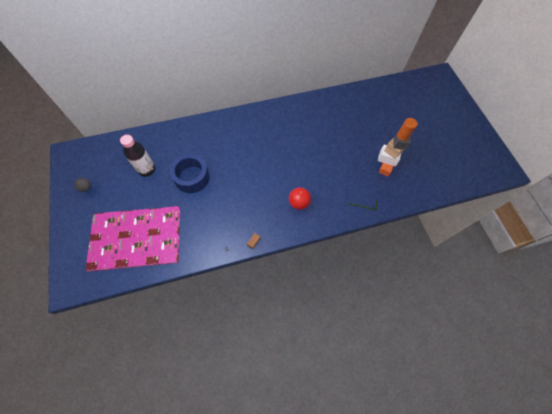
Between the surface at [339, 15] and the bottle at [137, 156], the one closer to the camera is the bottle at [137, 156].
The cylinder at [407, 128] sits 0.785m from the camera.
Of the surface at [96, 224] and the surface at [12, 354], the shallower in depth is the surface at [96, 224].
The real-world distance between the book at [134, 239] and the cylinder at [407, 128] is approximately 0.762m.
As for the surface at [196, 354] and the surface at [178, 159], the farther away is the surface at [196, 354].
In camera coordinates, the book at [134, 239] has a depth of 0.827m.
From where the picture was taken, the surface at [112, 232] is about 0.834m away.
